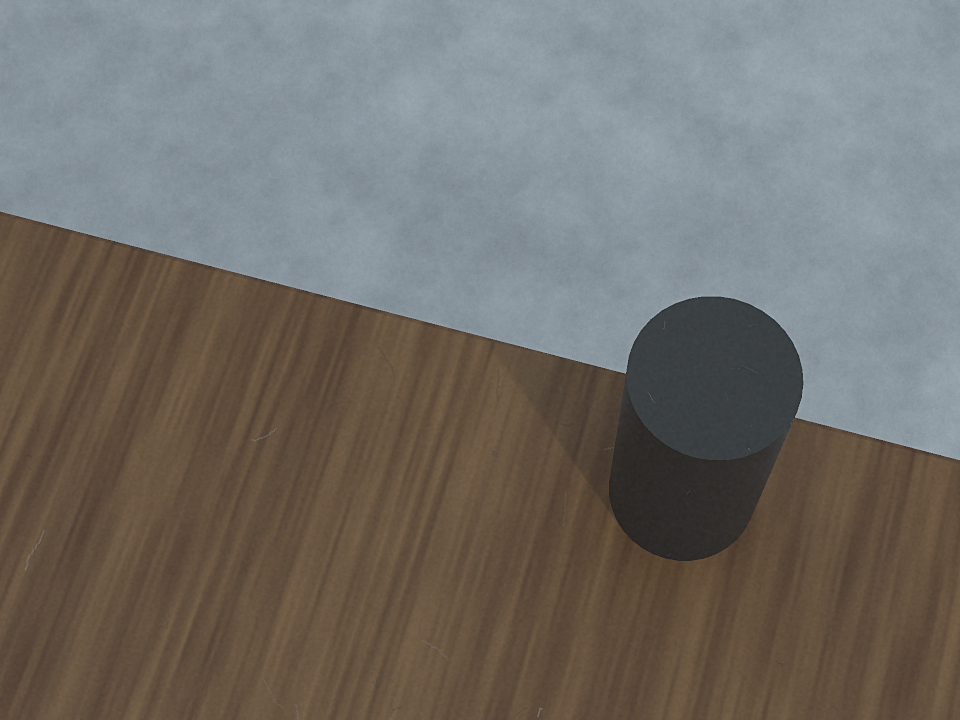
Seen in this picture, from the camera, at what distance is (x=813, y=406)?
1392 mm

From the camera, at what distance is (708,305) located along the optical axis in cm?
41.3

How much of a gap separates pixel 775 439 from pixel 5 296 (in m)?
0.243

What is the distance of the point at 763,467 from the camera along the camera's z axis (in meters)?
0.419

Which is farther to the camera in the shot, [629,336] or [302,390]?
[629,336]

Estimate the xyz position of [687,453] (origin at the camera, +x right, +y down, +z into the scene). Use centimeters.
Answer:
(4.8, 2.2, 40.0)

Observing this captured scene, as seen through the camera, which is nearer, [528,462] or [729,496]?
[729,496]

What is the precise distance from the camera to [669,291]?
1432mm

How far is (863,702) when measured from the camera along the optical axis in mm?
466

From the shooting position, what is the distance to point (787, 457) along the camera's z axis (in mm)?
492

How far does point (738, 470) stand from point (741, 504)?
0.115 ft

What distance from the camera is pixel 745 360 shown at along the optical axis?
1.338 ft

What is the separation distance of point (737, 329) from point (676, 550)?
0.086 meters

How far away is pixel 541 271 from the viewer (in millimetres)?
1441

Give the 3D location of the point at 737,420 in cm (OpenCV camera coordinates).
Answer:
(6.0, 1.4, 40.2)

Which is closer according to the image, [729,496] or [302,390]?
[729,496]

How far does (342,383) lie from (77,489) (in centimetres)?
8.1
